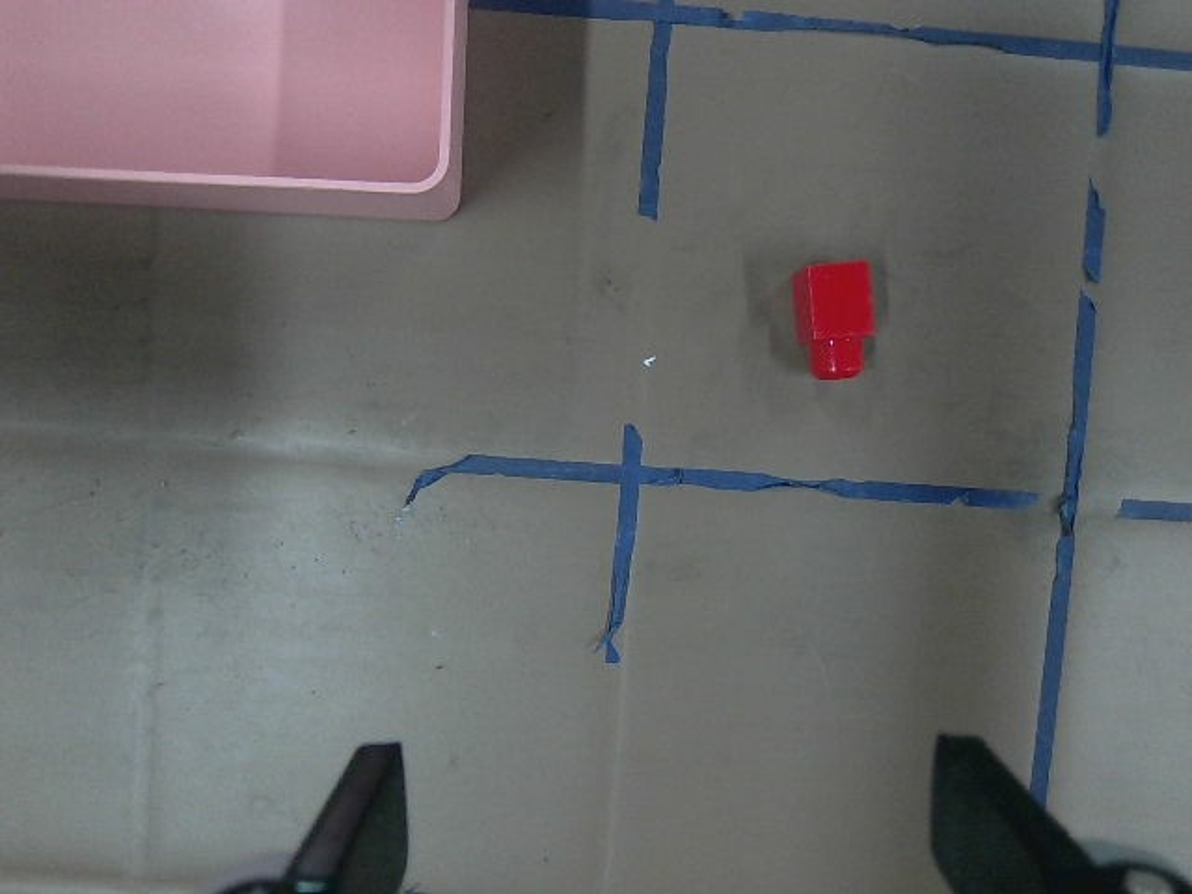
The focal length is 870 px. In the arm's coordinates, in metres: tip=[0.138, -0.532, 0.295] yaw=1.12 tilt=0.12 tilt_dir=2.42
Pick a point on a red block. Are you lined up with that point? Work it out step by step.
Red block: pixel (833, 293)
Going straight down, the gripper lands at: (606, 560)
Gap right in the image ~ 0.114 m
Gap up in the image ~ 0.133 m
Image right, in the arm's axes = (cos(yaw), sin(yaw)) = (cos(1.12), sin(1.12)) = (0.436, 0.900)
Image up, in the arm's axes = (-sin(yaw), cos(yaw)) = (-0.900, 0.436)
Move = gap right * image right + gap up * image up = 0.114 * (0.436, 0.900) + 0.133 * (-0.900, 0.436) = (-0.070, 0.161) m
Target = tip + move = (0.138, -0.532) + (-0.070, 0.161) = (0.068, -0.371) m
Distance to move = sqrt((-0.070)**2 + 0.161**2) = 0.176 m
Lined up (within 0.02 m)? 0.176 >= 0.02, so no
